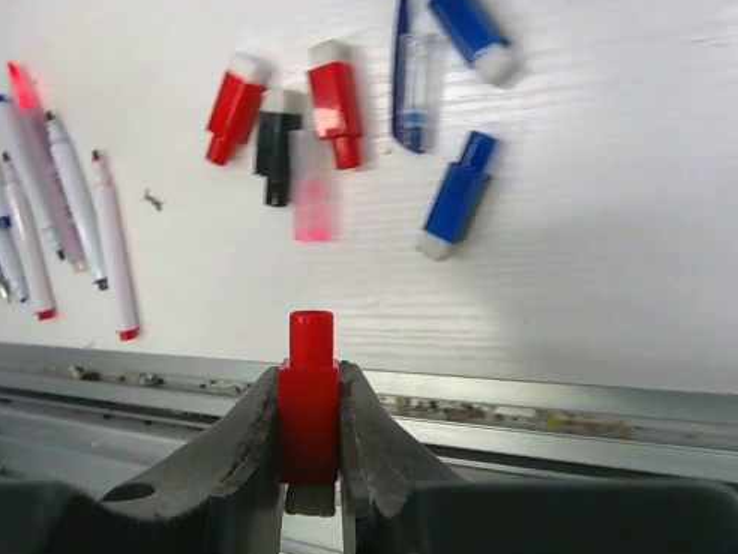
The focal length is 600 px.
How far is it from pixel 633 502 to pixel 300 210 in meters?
0.186

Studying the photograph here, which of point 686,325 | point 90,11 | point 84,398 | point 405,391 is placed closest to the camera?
point 686,325

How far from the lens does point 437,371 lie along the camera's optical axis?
20.8cm

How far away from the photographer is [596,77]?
16.9 centimetres

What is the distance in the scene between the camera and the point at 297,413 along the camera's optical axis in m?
0.116

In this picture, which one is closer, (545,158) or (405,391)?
(545,158)

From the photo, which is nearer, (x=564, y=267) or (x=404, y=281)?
(x=564, y=267)

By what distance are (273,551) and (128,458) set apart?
0.232 m

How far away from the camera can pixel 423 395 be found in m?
0.228

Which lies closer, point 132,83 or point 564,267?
point 564,267

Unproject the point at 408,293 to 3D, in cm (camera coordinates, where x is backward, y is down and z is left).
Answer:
(-20.8, 0.6, -1.4)

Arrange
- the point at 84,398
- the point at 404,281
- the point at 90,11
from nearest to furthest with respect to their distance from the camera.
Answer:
the point at 404,281 < the point at 90,11 < the point at 84,398

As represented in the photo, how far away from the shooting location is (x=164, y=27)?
0.236 m

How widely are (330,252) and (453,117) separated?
0.212 feet

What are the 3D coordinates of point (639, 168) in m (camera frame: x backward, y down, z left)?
(-0.169, -0.030, -0.074)

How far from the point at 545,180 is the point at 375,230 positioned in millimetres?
59

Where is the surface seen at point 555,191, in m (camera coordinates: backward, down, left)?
(-0.180, -0.025, -0.055)

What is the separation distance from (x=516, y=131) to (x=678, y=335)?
0.246ft

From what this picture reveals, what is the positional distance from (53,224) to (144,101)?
85mm

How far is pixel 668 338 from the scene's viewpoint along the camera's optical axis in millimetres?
173

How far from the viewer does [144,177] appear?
0.838 ft

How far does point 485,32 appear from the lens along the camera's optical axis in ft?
0.553

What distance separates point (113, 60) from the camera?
0.825 feet
